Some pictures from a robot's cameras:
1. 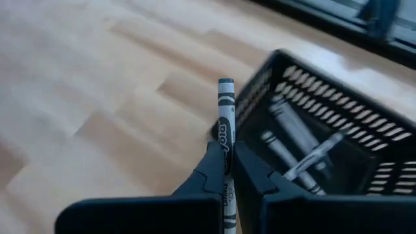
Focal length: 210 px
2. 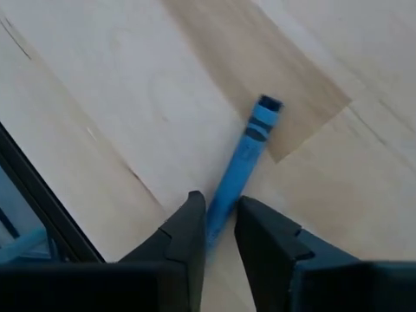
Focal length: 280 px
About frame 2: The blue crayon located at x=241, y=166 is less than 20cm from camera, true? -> Yes.
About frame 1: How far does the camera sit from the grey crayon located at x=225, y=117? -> Roughly 10.3cm.
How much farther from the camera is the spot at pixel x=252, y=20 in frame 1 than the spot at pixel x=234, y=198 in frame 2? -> 18.0cm.
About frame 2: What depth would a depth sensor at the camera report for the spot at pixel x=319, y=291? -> Roughly 5.1cm.
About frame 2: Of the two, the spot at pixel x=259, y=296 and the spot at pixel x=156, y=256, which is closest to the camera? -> The spot at pixel x=156, y=256.
